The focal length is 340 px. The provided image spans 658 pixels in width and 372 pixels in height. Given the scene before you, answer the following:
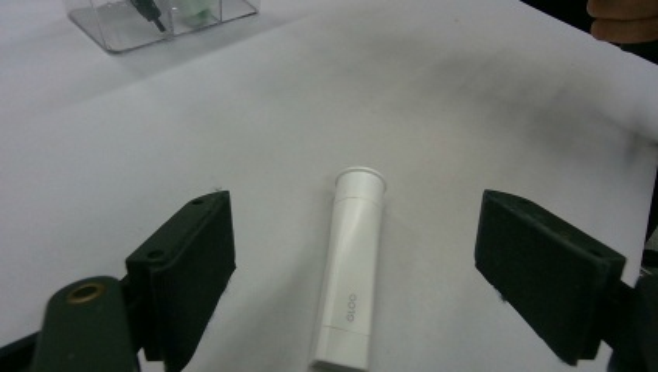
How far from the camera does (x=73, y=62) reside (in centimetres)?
20.1

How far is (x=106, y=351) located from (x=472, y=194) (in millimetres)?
200

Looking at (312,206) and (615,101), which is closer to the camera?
(312,206)

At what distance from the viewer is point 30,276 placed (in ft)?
0.42

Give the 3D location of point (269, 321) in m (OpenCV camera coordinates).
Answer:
(-0.024, 0.055, 0.136)

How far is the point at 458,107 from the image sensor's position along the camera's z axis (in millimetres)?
261

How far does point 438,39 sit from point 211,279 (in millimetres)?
324

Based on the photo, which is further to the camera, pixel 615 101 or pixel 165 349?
pixel 615 101

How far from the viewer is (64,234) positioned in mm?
139

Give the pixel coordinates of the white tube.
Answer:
[351,275]

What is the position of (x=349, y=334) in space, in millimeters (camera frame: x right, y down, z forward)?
(8, 53, 120)

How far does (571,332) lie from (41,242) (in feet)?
0.59

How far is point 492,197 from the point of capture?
0.09 metres

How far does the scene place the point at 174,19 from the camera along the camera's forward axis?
22.6 centimetres

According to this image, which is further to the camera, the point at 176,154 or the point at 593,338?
the point at 176,154

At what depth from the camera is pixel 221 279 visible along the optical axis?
3.46 inches

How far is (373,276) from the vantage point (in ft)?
0.45

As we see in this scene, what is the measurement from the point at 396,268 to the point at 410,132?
10.4cm
